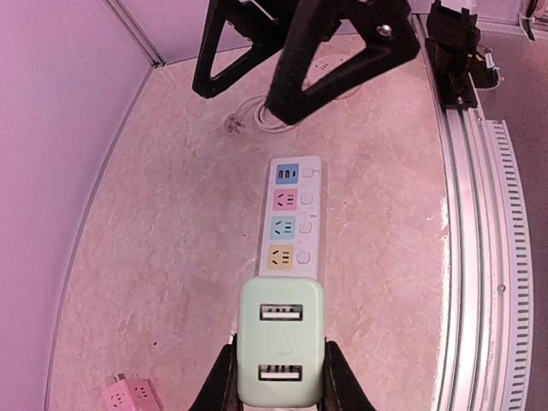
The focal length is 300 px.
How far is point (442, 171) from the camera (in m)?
0.404
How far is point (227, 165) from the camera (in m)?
0.526
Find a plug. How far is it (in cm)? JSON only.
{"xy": [281, 353], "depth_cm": 7.8}
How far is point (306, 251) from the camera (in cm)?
38.8
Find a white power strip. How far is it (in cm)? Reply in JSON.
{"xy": [291, 214], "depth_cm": 41.6}
